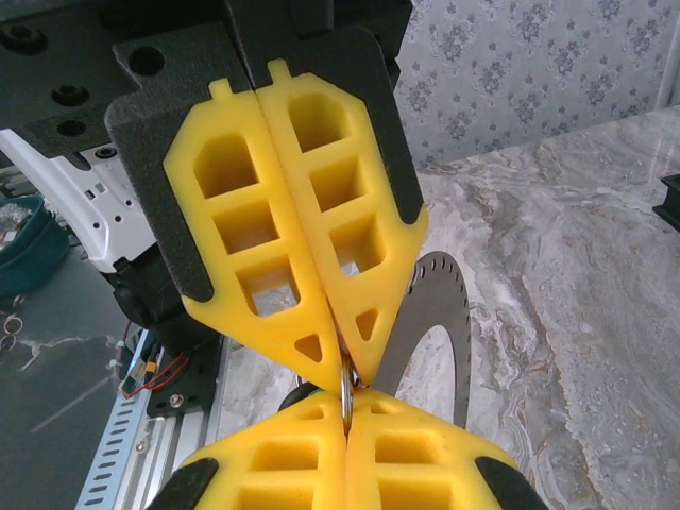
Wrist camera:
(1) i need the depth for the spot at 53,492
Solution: From the lens, the spot at 53,492 is about 15.5 in away.
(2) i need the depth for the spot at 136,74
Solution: From the lens, the spot at 136,74 is about 2.9 in away.
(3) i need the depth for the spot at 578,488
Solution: From the lens, the spot at 578,488 is about 11.6 in away.
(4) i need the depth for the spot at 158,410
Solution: From the lens, the spot at 158,410 is about 16.7 in away.
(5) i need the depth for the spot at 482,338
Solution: From the lens, the spot at 482,338 is about 16.0 in away.
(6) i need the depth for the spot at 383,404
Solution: From the lens, the spot at 383,404 is about 3.3 in away.
